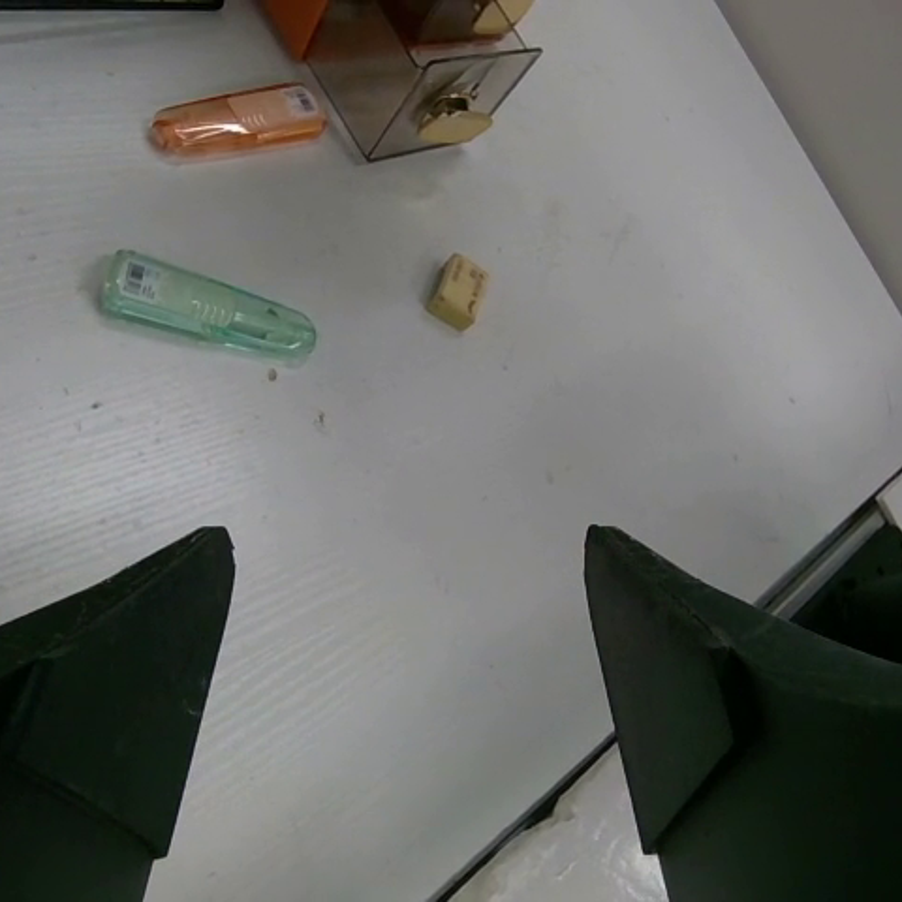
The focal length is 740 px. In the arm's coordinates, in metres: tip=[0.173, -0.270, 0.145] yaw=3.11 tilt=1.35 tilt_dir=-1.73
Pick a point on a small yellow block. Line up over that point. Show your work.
Small yellow block: at (461, 290)
Spot straight below the gripper: (224, 652)
Gap right in the image ≈ 0.090 m
Gap up in the image ≈ 0.179 m
Image right, in the arm's axes = (cos(yaw), sin(yaw)) = (cos(3.11), sin(3.11)) = (-1.000, 0.032)
Image up, in the arm's axes = (-sin(yaw), cos(yaw)) = (-0.032, -1.000)
Move = gap right × image right + gap up × image up = 0.090 × (-1.000, 0.032) + 0.179 × (-0.032, -1.000) = (-0.096, -0.176) m
New position = tip + move = (0.173, -0.270) + (-0.096, -0.176) = (0.077, -0.446) m
Length of the move = √((-0.096)² + (-0.176)²) = 0.200 m
Lined up before moving (within 0.02 m)? 0.200 ≥ 0.02, so no
